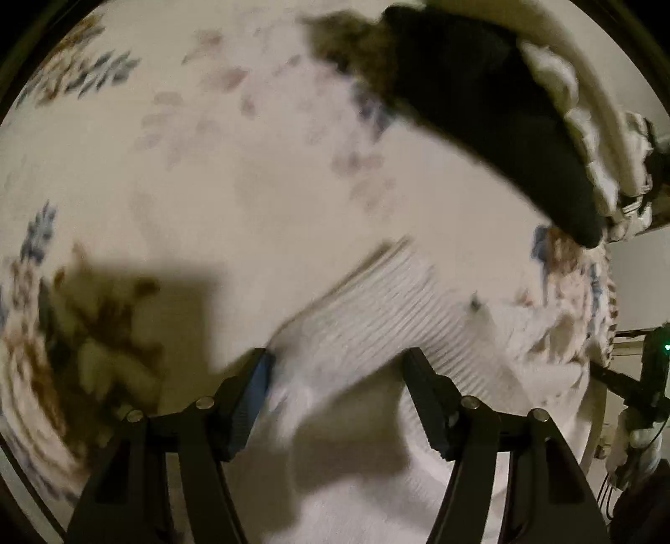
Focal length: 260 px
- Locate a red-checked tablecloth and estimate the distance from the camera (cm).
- I'd need a view that shows the red-checked tablecloth, and this one doesn't.
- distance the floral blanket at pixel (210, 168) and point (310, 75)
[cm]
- Somewhere around 10.1 cm.
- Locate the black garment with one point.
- (482, 105)
